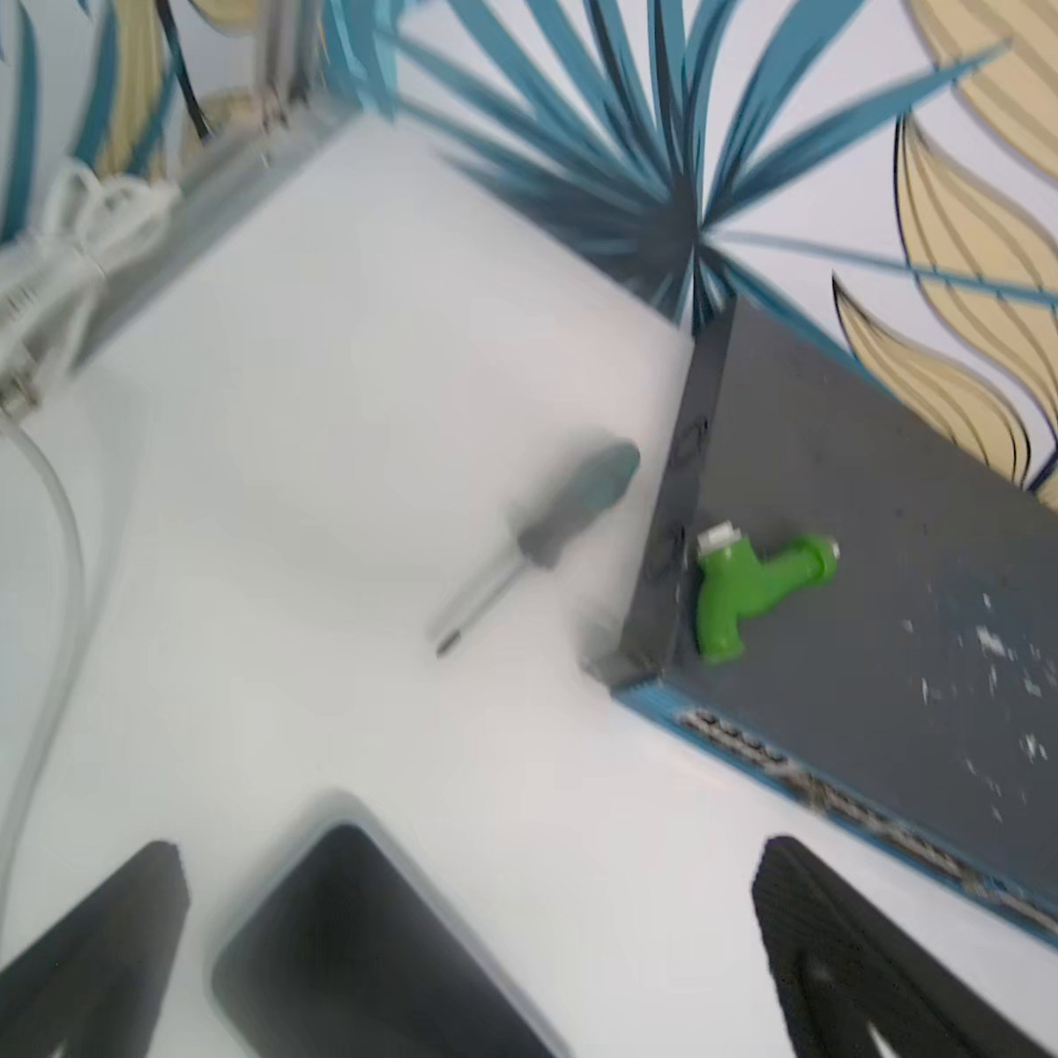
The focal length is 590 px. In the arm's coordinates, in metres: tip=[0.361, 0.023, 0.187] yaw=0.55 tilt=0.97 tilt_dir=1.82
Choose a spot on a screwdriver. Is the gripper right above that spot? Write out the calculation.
Screwdriver: pixel (595, 487)
Spot straight below the gripper: (301, 841)
Offset right in the picture ≈ 0.136 m
Offset up in the picture ≈ 0.163 m
Picture right, in the arm's axes = (cos(yaw), sin(yaw)) = (cos(0.55), sin(0.55)) = (0.853, 0.523)
Picture up, in the arm's axes = (-sin(yaw), cos(yaw)) = (-0.523, 0.853)
Move = offset right * picture right + offset up * picture up = 0.136 * (0.853, 0.523) + 0.163 * (-0.523, 0.853) = (0.031, 0.210) m
Goal = tip + move = (0.361, 0.023) + (0.031, 0.210) = (0.392, 0.233) m
Distance to move = sqrt(0.031^2 + 0.210^2) = 0.212 m
Lined up (within 0.02 m)? 0.212 >= 0.02, so no
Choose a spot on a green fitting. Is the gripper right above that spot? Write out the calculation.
Green fitting: pixel (748, 582)
Spot straight below the gripper: (301, 841)
Offset right in the picture ≈ 0.191 m
Offset up in the picture ≈ 0.105 m
Picture right, in the arm's axes = (cos(yaw), sin(yaw)) = (cos(0.55), sin(0.55)) = (0.853, 0.523)
Picture up, in the arm's axes = (-sin(yaw), cos(yaw)) = (-0.523, 0.853)
Move = offset right * picture right + offset up * picture up = 0.191 * (0.853, 0.523) + 0.105 * (-0.523, 0.853) = (0.108, 0.189) m
Goal = tip + move = (0.361, 0.023) + (0.108, 0.189) = (0.469, 0.212) m
Distance to move = sqrt(0.108^2 + 0.189^2) = 0.218 m
Lined up (within 0.02 m)? 0.218 >= 0.02, so no
